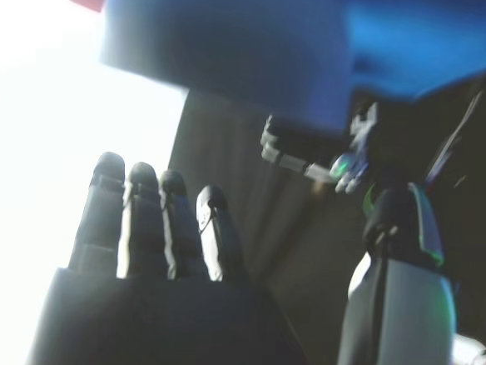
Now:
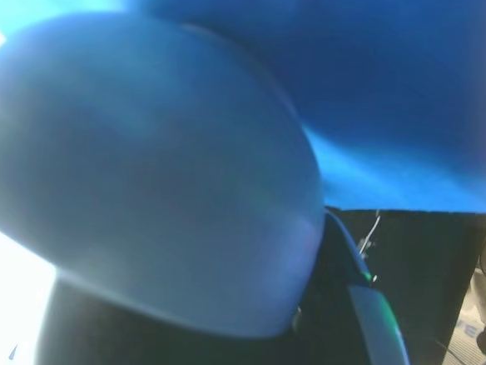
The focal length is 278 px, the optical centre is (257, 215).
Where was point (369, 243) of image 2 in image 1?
[454, 137]
